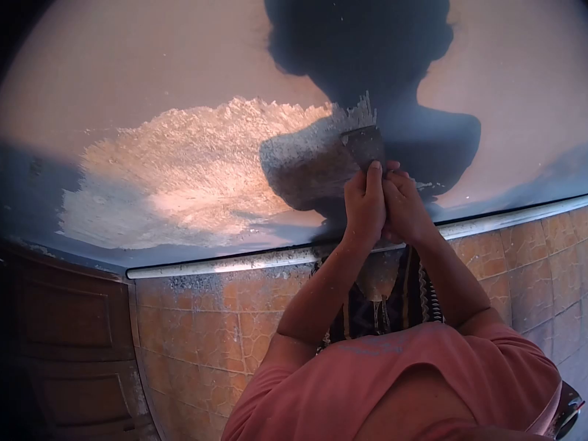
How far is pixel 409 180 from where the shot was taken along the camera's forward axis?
0.932ft

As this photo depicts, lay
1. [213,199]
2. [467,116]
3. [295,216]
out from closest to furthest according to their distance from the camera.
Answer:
[467,116], [213,199], [295,216]

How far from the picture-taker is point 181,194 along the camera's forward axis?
0.44 metres

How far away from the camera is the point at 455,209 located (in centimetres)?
58.7

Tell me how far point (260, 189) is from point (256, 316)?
0.65 m

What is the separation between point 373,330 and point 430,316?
154mm

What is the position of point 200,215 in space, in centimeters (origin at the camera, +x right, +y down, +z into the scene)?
(-24.6, -1.4, 55.9)

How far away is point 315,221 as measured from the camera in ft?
2.15

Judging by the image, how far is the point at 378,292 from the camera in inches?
30.63

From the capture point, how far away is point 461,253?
0.69m

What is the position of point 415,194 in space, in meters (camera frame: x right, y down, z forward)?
(0.165, -0.037, 0.274)

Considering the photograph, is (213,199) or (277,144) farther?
(213,199)

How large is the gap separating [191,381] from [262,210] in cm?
102.6

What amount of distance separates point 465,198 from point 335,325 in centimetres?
53.9

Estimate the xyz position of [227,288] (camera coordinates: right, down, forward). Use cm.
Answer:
(-31.4, 31.0, 98.3)

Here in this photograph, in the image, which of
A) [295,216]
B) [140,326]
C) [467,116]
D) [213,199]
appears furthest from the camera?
[140,326]

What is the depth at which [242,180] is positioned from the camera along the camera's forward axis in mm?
424

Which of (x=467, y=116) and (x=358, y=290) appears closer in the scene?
(x=467, y=116)

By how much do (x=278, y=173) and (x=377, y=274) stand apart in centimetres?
58.0

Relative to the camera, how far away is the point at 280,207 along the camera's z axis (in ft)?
1.80

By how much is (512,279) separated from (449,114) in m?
0.82

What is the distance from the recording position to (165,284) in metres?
1.11
